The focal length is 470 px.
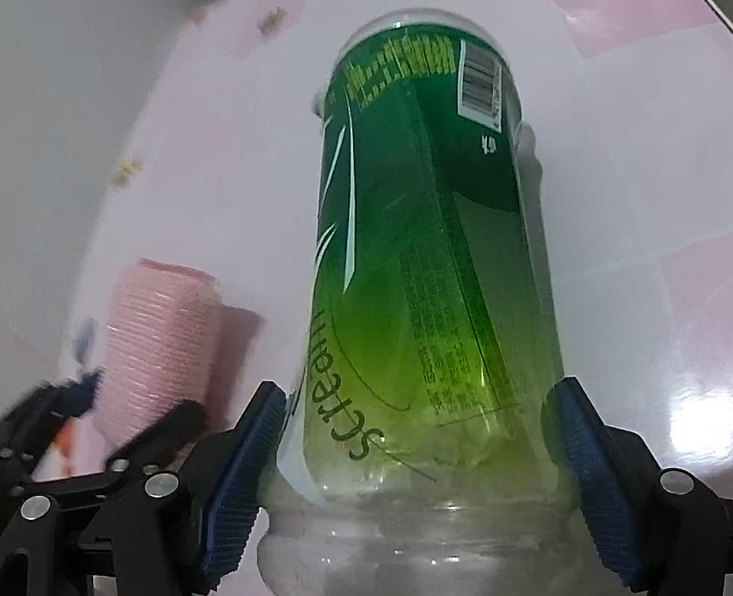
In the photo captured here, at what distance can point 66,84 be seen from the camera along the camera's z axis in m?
0.478

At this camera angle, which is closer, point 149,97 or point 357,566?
point 357,566

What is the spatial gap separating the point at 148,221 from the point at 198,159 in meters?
0.069

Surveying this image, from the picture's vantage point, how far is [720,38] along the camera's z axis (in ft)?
0.445

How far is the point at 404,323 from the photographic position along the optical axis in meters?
0.097

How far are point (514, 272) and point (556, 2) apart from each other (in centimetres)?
18.3

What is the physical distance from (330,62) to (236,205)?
11.7cm

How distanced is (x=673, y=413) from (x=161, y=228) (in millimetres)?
354

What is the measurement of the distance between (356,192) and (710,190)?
4.64 inches

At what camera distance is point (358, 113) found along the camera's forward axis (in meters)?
0.129

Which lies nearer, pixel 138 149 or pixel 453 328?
pixel 453 328

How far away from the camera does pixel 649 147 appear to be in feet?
0.472

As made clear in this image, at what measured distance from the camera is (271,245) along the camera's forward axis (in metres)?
0.250

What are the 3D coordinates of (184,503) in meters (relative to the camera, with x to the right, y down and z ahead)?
(-0.034, 0.038, 0.077)

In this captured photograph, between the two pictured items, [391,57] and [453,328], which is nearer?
[453,328]

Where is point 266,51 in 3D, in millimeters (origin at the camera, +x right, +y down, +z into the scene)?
(-93, -214, 370)

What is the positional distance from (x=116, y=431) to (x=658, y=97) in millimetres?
278

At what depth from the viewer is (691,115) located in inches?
5.38

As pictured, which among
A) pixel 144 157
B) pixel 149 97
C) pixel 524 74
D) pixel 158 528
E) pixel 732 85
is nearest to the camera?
pixel 158 528

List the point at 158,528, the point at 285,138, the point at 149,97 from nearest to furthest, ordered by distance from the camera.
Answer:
the point at 158,528 < the point at 285,138 < the point at 149,97

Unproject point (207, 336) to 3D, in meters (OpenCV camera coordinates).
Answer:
(-0.074, 0.018, 0.211)

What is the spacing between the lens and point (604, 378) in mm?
129

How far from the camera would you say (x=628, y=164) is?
147 millimetres
